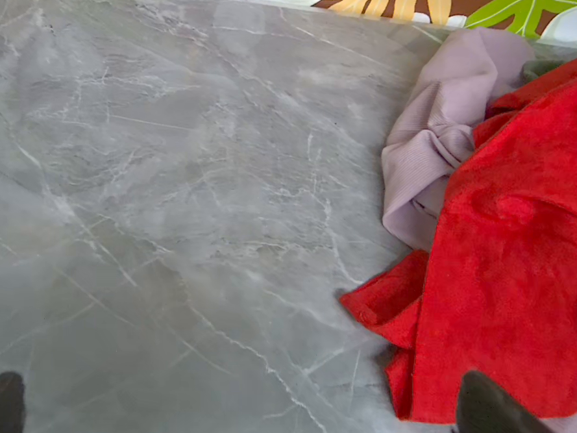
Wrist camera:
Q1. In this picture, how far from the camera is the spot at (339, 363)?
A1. 27.1 cm

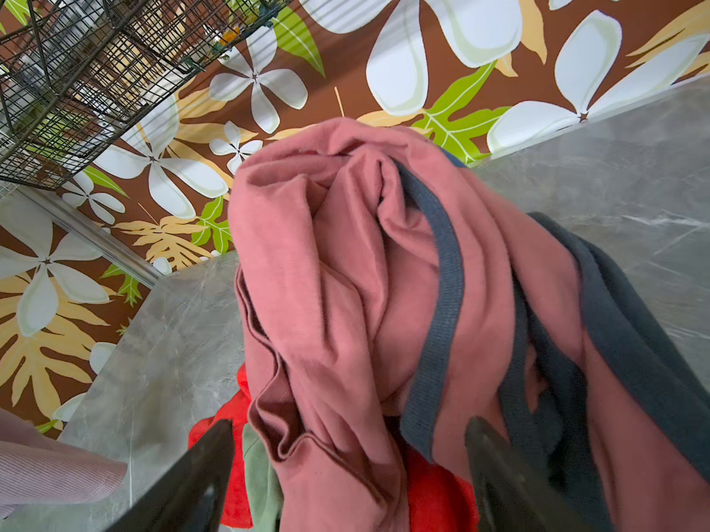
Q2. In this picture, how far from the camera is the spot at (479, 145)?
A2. 45.4 cm

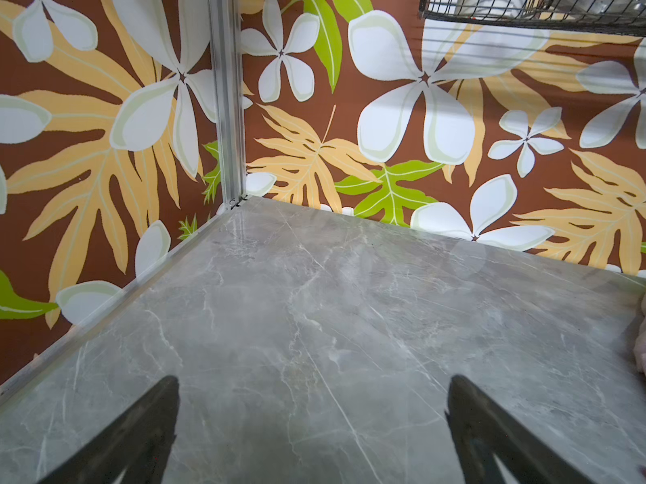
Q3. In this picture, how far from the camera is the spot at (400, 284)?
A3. 36.1 cm

